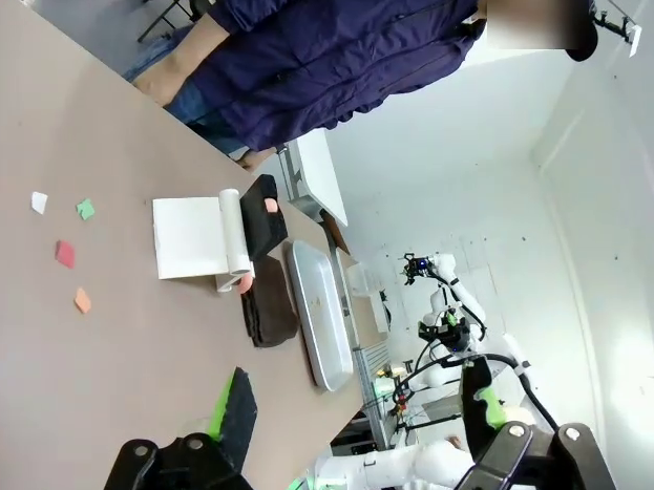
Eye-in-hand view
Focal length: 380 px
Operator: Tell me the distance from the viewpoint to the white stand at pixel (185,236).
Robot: Relative to the camera, the white stand at pixel (185,236) sits at a depth of 0.442 m.
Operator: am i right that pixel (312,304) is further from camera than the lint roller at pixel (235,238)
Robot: yes
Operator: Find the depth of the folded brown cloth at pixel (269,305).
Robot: The folded brown cloth at pixel (269,305) appears at a camera distance of 0.673 m.
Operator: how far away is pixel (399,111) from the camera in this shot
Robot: The image puts pixel (399,111) at a depth of 2.776 m.
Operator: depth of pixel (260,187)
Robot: In this image, the depth of pixel (260,187) is roughly 0.429 m.
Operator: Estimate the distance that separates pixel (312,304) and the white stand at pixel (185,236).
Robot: The straight-line distance between pixel (312,304) and the white stand at pixel (185,236) is 0.539 m.
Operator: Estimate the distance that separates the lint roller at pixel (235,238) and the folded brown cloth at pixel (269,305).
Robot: As the crow flies, the lint roller at pixel (235,238) to the folded brown cloth at pixel (269,305) is 0.249 m.
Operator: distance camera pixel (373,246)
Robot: The depth at pixel (373,246) is 4.209 m.
